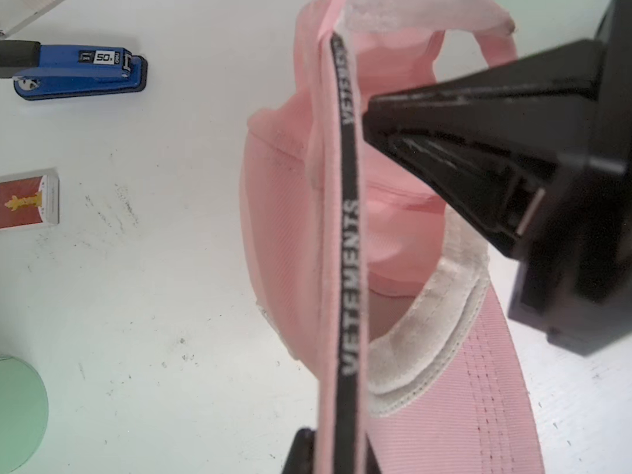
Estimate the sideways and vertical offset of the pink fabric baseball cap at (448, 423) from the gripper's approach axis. right by 1.8 inches, down by 2.0 inches
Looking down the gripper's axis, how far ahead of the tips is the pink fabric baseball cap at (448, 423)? 1.8 inches
